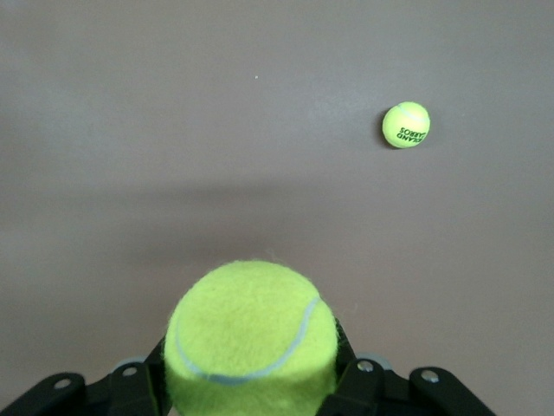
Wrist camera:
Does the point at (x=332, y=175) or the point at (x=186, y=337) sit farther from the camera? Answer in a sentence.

Of the point at (x=332, y=175) and the point at (x=186, y=337), the one sitting further away is the point at (x=332, y=175).

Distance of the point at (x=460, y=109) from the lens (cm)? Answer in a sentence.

From the viewpoint of this photo, the point at (x=460, y=109) is 53.6 cm away.

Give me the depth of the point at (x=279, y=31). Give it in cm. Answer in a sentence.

Seen from the camera, the point at (x=279, y=31) lies at a depth of 52.3 cm.

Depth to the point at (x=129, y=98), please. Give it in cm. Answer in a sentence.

Looking through the camera, the point at (x=129, y=98) is about 55.0 cm away.

